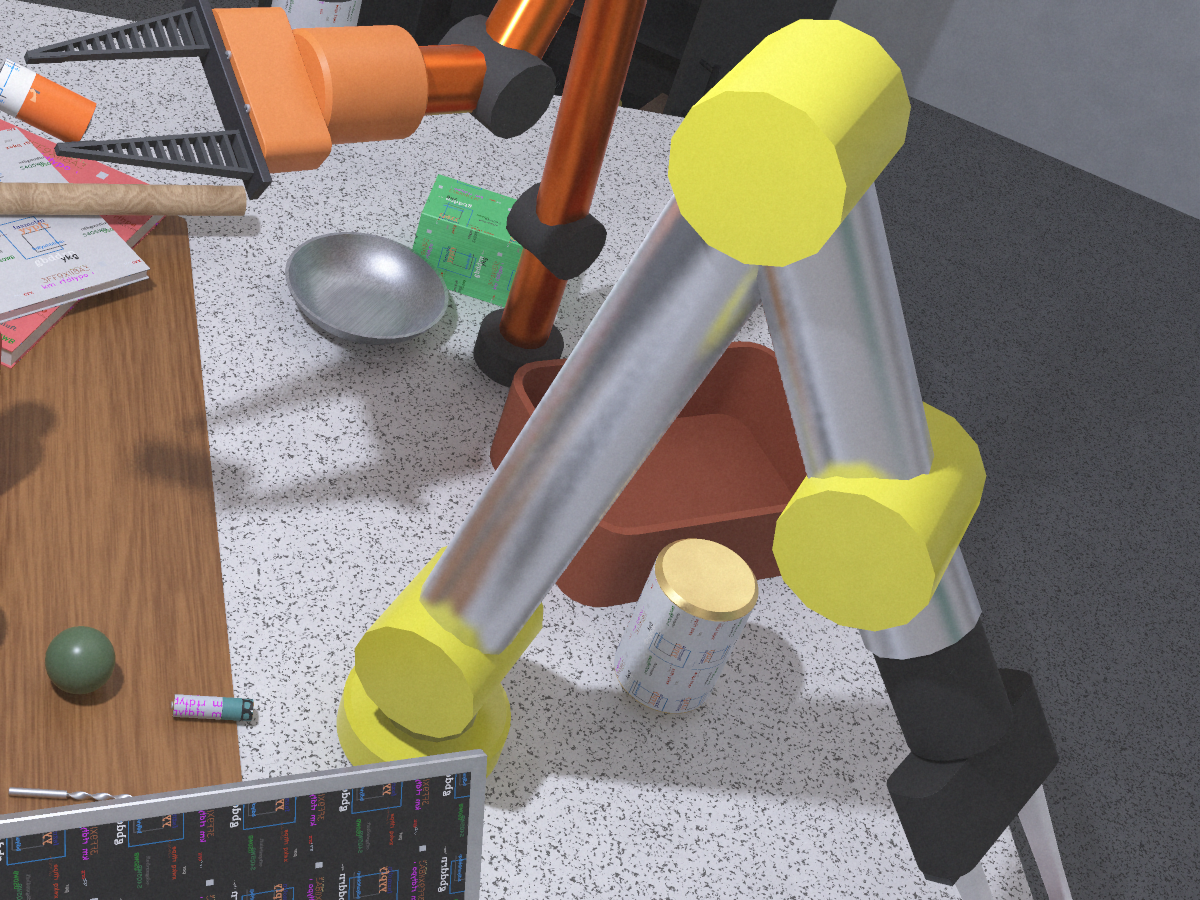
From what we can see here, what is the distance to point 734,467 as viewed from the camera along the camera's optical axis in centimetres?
144.6

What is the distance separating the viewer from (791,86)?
76.1 centimetres

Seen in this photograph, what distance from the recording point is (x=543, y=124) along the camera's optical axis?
174.7 centimetres

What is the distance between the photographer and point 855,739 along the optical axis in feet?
4.168

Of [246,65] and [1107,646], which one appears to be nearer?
[246,65]

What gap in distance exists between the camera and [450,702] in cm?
106.2

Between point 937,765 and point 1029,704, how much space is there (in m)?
0.072

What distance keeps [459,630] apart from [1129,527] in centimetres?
216.0

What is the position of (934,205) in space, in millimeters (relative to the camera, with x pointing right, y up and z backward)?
(678, 495, -3557)

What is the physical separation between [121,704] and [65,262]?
408mm

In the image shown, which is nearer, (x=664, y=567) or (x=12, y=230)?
(x=664, y=567)

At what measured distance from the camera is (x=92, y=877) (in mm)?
857

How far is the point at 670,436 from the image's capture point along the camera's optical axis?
1452 mm

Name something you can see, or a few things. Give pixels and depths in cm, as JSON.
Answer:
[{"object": "bowl", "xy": [366, 287], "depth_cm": 148.1}, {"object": "battery", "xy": [44, 103], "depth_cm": 91.4}]

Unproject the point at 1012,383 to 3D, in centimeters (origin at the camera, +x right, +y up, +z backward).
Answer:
(74.8, 12.1, -318.1)

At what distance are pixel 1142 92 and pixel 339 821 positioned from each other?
3209 millimetres

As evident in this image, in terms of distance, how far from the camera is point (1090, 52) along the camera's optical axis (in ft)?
12.073

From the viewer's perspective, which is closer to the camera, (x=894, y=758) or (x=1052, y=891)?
(x=1052, y=891)
